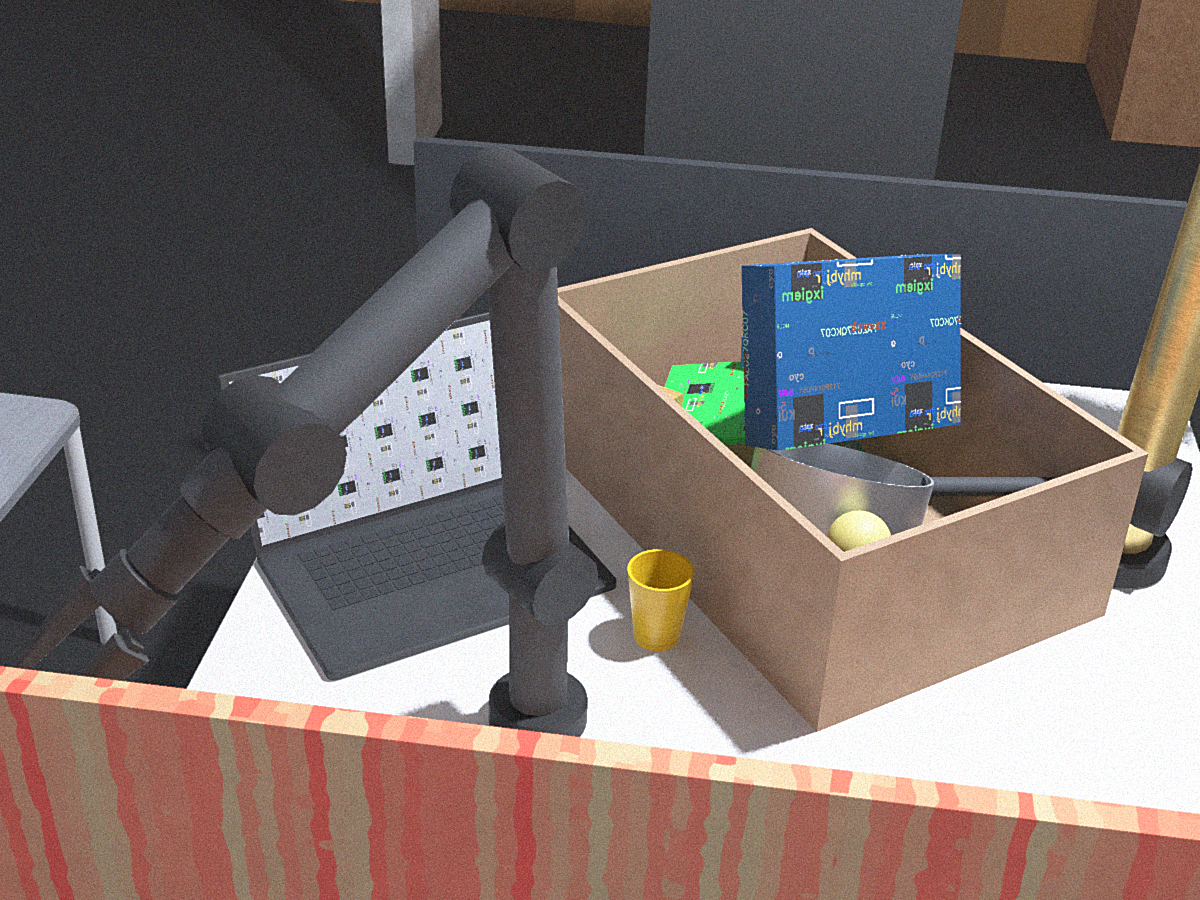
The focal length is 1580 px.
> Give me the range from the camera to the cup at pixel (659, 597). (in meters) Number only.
1.65
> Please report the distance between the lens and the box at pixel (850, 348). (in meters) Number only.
1.72
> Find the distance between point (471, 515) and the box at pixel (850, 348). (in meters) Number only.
0.49
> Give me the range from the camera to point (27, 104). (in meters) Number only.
4.62
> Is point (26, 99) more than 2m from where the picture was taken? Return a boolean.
True
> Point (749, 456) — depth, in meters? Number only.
2.02
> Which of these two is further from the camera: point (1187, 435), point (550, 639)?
point (1187, 435)
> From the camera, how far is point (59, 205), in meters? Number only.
4.06
